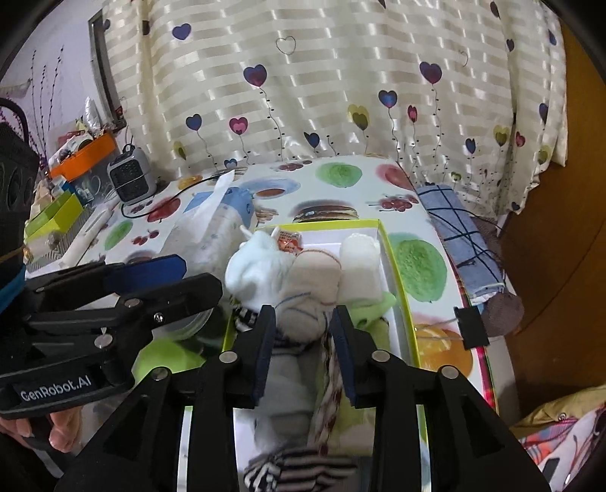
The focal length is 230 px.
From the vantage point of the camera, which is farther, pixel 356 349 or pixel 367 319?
pixel 367 319

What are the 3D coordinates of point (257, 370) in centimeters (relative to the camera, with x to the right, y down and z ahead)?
(-1.6, 4.2, 7.5)

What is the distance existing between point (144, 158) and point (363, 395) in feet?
1.98

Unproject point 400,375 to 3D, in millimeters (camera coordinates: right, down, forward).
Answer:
(34, 41, 66)

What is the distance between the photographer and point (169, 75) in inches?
15.50

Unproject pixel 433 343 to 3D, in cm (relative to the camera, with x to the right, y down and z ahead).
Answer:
(12.4, 8.4, 18.1)

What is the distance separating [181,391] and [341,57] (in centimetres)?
62.6

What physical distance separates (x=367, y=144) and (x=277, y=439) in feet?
2.11

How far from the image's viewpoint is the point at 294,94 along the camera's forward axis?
0.47m

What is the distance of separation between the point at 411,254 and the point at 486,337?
0.14m

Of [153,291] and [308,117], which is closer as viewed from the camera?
[153,291]

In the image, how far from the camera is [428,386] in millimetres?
63

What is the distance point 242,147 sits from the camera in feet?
1.85

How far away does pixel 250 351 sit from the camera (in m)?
0.08

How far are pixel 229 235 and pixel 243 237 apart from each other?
0.109 ft

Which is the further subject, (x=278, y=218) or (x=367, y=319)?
(x=278, y=218)

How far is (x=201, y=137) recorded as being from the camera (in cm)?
52.7

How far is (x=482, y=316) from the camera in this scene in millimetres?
466

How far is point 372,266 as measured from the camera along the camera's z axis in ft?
0.69

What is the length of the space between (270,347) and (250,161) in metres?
0.59

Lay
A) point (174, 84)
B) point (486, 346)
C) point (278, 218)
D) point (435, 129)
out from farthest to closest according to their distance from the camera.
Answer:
point (435, 129) → point (174, 84) → point (278, 218) → point (486, 346)

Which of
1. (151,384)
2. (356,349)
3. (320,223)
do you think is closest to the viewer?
(151,384)

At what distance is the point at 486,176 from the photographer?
560 mm
